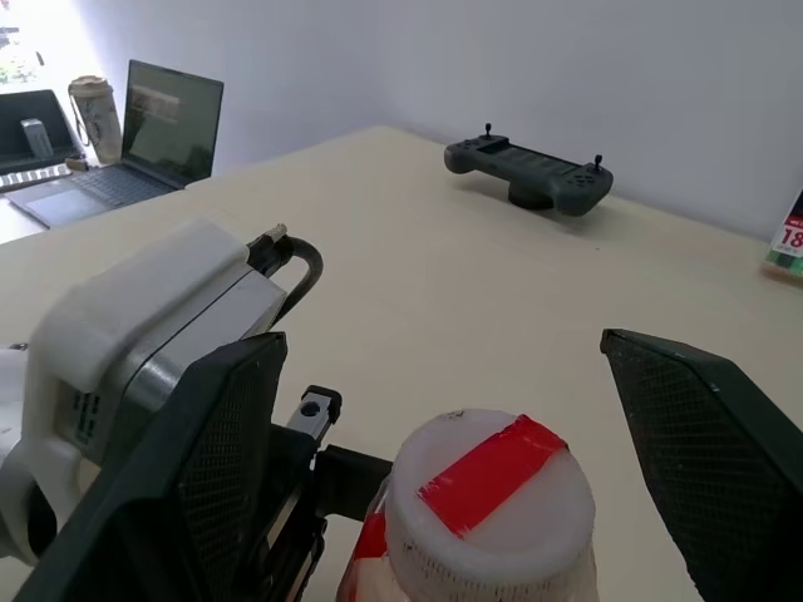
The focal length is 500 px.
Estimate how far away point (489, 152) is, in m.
0.656
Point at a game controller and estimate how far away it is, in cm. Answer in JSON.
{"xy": [545, 182], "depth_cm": 57.6}
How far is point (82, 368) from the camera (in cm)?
9.7
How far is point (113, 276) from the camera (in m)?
0.106
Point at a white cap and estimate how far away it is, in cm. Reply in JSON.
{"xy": [528, 552], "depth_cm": 8.3}
